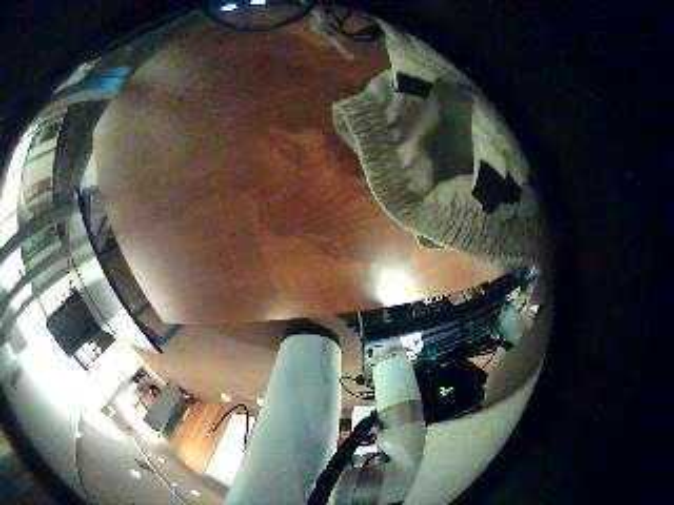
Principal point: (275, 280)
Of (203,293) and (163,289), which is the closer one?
(203,293)

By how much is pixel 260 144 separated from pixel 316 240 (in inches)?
4.93

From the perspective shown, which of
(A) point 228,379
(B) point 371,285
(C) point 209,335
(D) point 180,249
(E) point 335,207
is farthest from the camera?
(A) point 228,379

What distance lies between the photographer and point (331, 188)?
14.1 cm

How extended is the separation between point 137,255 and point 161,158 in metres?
0.213

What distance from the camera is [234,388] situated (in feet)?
7.844

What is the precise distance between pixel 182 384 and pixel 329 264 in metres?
5.138

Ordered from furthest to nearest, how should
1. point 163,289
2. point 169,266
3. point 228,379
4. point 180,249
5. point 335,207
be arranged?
point 228,379, point 163,289, point 169,266, point 180,249, point 335,207

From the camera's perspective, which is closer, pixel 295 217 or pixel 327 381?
pixel 295 217

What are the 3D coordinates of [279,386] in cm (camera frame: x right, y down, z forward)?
(2.8, 63.7, 83.4)

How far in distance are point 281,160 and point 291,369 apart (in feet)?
3.390

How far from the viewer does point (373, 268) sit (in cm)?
16.8

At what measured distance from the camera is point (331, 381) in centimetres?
83.1

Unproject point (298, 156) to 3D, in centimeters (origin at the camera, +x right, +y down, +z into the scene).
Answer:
(2.4, -12.6, 13.4)

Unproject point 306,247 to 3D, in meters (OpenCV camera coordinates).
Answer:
(0.037, -0.038, 0.179)

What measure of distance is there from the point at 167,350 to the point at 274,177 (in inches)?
133.45

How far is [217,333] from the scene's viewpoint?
164.3 cm

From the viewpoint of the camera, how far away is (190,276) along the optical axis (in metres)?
0.253

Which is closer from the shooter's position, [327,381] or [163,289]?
[163,289]

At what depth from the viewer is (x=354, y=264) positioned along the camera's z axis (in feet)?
0.567

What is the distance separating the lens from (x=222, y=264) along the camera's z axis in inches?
8.76

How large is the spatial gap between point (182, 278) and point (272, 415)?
0.836 m

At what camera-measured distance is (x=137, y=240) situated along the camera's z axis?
0.253 meters
